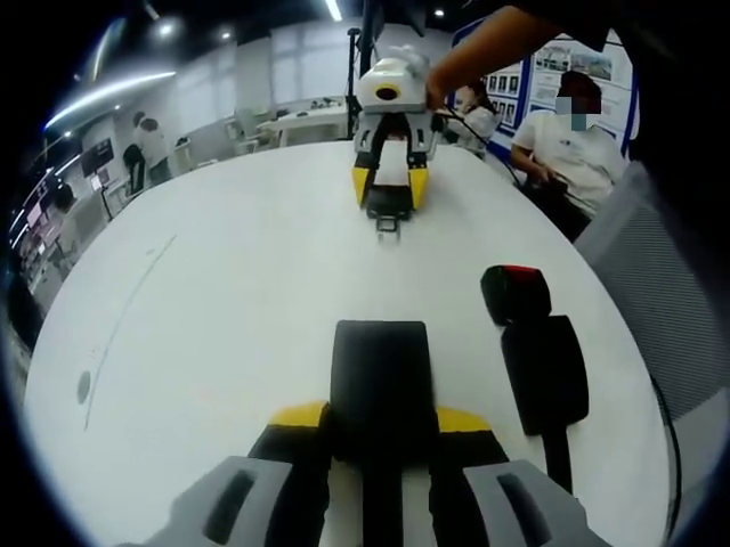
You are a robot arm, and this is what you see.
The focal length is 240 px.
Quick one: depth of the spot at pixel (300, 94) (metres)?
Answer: 2.657 m, roughly.
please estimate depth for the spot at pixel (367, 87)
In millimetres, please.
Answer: It's about 199 mm away.
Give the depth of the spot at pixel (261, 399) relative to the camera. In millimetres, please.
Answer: That's 122 mm.
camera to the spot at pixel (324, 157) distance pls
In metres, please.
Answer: 0.465 m.
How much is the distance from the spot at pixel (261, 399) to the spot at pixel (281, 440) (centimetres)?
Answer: About 5.9 cm apart.
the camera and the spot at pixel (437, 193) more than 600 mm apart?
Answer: No
